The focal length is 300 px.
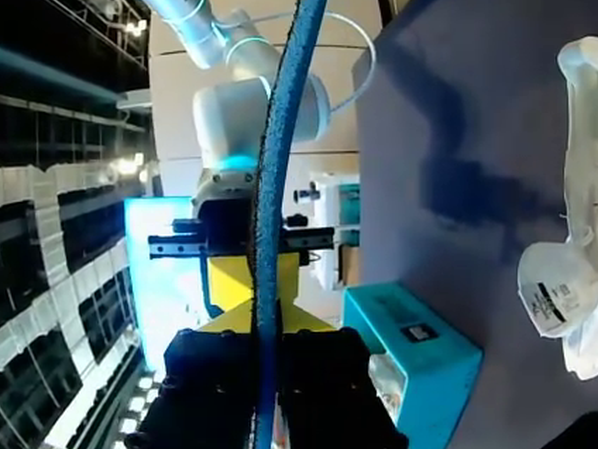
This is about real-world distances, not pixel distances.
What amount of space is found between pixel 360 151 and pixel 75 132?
5677 millimetres

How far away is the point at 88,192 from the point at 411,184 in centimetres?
606.0

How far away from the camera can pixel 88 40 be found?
153.28 inches

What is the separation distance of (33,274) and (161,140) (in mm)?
3705

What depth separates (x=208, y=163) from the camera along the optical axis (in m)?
0.374

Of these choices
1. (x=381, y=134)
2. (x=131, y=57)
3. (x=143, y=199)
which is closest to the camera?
(x=381, y=134)

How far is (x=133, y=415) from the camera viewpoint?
17.551 feet

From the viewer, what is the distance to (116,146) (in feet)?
18.759

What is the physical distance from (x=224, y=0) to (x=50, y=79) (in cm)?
371.1

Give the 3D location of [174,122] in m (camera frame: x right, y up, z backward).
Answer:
(-0.900, 0.729, -1.932)

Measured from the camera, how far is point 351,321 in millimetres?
736

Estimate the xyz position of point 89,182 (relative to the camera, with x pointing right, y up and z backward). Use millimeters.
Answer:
(-4140, 717, -4832)

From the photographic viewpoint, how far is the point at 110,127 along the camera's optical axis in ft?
17.705

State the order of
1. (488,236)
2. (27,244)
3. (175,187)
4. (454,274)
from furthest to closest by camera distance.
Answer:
(27,244) → (175,187) → (454,274) → (488,236)

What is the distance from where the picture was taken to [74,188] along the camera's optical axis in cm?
436.4

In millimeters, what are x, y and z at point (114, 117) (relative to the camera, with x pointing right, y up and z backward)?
(-4175, 2342, -5534)

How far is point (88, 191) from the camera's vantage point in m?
4.795

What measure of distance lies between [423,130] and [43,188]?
17.524ft

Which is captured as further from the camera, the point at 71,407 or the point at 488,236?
the point at 71,407

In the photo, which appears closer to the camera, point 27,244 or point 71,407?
point 27,244

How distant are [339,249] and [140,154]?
642.2cm

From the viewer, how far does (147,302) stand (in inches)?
56.19

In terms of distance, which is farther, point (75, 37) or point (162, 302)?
point (75, 37)
